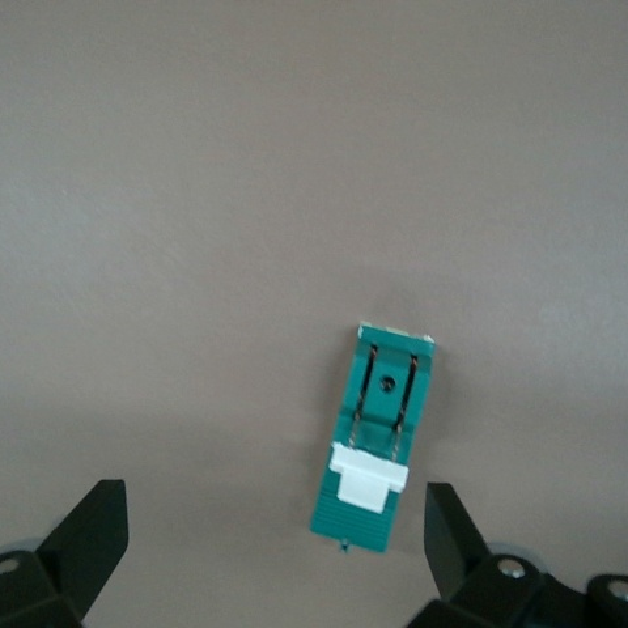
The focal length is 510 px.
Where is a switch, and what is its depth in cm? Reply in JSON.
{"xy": [374, 438], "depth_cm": 26.2}
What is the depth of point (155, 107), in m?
0.341
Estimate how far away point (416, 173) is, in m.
0.320
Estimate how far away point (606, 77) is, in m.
0.313
